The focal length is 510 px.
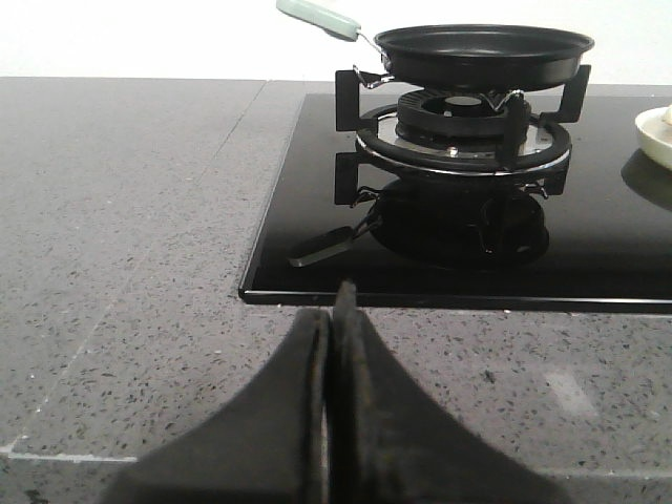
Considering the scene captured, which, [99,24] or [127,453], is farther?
[99,24]

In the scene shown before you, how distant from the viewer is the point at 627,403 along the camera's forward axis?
0.191 metres

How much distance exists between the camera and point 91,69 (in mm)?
695

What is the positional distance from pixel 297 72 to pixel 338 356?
0.638 meters

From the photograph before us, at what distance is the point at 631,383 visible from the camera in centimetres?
20.0

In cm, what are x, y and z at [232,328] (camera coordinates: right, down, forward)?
(-4.6, 4.4, 22.9)

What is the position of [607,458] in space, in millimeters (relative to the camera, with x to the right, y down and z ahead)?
(89, 75, 170)

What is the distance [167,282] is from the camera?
0.856ft

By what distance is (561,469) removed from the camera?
0.166 m

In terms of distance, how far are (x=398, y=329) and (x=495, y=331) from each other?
0.139ft

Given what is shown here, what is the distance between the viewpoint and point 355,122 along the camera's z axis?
0.431 m

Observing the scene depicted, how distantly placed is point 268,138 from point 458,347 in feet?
1.032

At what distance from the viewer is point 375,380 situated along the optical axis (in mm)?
85

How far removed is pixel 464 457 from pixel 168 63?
2.350 feet

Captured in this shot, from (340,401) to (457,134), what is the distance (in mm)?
328

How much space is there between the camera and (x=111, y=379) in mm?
201

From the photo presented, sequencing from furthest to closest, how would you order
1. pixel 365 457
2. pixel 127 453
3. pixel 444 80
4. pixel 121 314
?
pixel 444 80 → pixel 121 314 → pixel 127 453 → pixel 365 457

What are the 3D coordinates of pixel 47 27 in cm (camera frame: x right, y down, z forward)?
(-37.3, -25.9, 66.9)

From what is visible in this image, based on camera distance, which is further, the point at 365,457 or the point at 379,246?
the point at 379,246

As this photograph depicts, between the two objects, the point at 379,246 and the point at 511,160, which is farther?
the point at 511,160

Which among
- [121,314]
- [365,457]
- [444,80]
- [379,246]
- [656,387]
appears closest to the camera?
[365,457]

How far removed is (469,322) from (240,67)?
0.561 metres

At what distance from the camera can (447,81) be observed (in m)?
0.357
